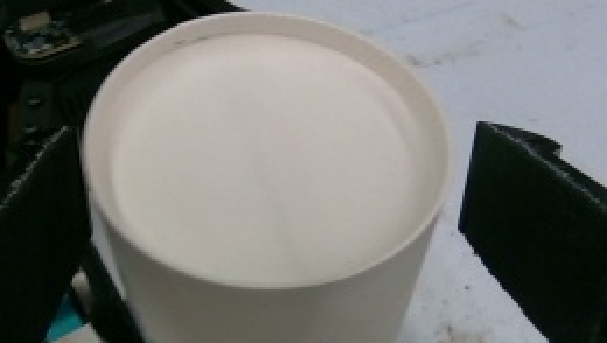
Operator: Pick the farther one: pixel (463,1) or pixel (552,288).
Robot: pixel (463,1)
Operator: How much is the distance from pixel (538,19) to pixel (458,260), in millimeters?
Robot: 260 mm
Operator: Range to pixel (582,187), in millimeters?
Robot: 78 mm
Operator: Work out which of pixel (538,19) and pixel (458,260) is closer to the camera.
Robot: pixel (458,260)
Operator: Please compute the straight-line distance between pixel (463,1) and pixel (278,75). In millimeters, please.
Robot: 414 mm
Operator: How far away does pixel (278,75) sit from the point where this was shot, in millimeters?
Robot: 99 mm
Operator: Say the depth of pixel (505,341). In millimeters, please.
Robot: 245 mm
Operator: Could you work out the distance between pixel (505,341) and pixel (552,288), in millimeters?
Robot: 182 mm
